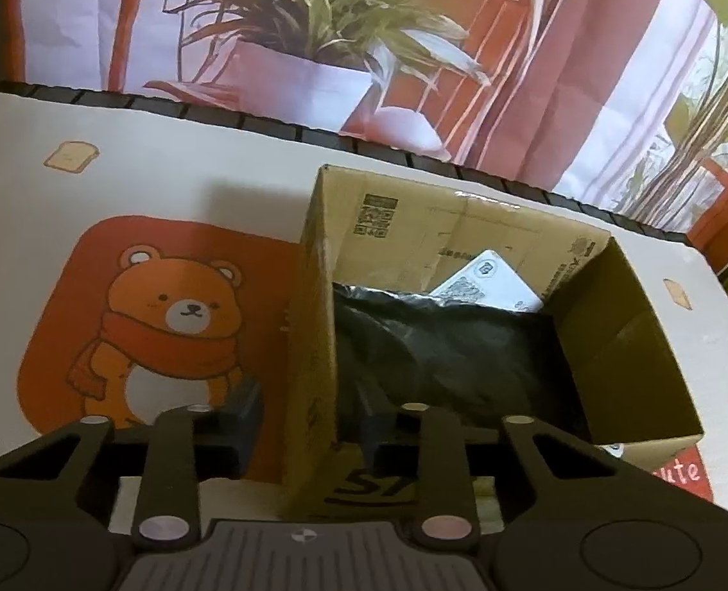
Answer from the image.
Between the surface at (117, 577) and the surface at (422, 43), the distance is 19 in.
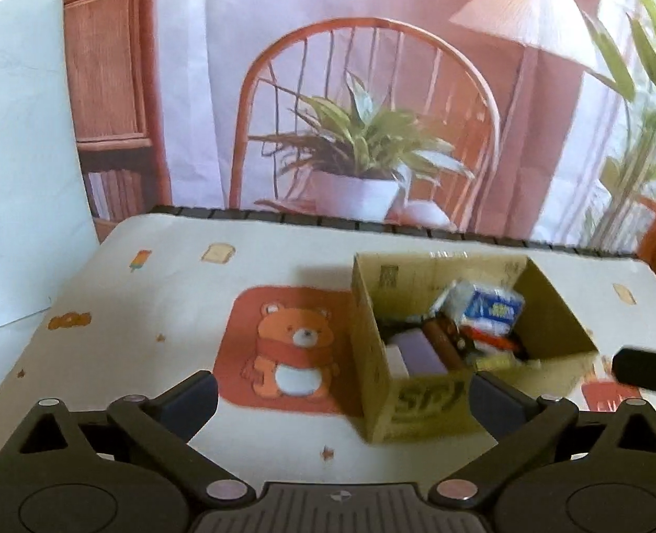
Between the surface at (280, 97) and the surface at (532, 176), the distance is 16 in.
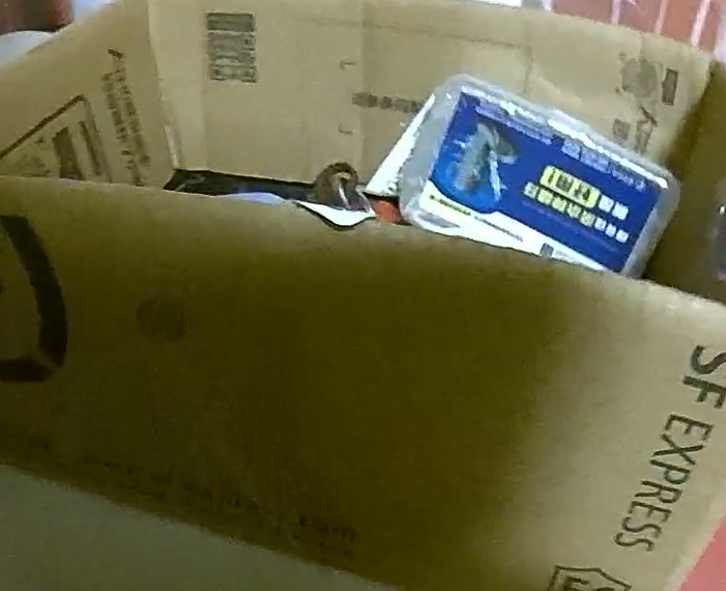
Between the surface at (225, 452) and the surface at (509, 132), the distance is 5 in.
